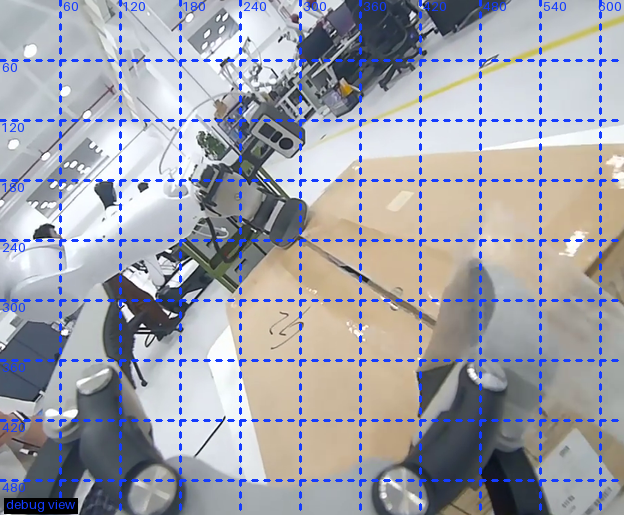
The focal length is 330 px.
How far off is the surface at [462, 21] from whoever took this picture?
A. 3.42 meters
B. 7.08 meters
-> A.
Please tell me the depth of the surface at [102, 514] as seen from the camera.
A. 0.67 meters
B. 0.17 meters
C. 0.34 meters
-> A.
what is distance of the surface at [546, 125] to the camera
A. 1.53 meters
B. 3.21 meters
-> A.
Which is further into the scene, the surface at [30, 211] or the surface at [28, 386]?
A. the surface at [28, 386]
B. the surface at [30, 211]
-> B.
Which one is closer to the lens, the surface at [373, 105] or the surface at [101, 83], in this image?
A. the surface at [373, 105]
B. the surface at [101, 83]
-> A.
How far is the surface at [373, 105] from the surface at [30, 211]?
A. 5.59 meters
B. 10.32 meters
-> A.
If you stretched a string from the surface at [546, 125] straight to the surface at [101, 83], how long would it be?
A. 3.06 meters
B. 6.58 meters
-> B.
